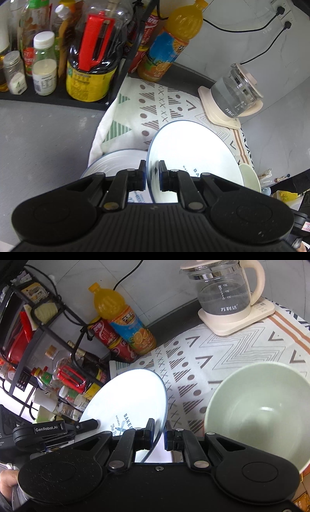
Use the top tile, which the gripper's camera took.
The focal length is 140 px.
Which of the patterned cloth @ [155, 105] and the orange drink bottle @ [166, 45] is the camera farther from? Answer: the patterned cloth
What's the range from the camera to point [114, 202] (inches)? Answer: 2.4 inches
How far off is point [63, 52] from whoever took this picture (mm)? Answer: 196 millimeters
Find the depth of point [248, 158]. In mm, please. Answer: 500 millimeters
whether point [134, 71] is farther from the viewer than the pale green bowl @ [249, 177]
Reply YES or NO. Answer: YES
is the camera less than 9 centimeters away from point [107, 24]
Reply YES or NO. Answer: NO
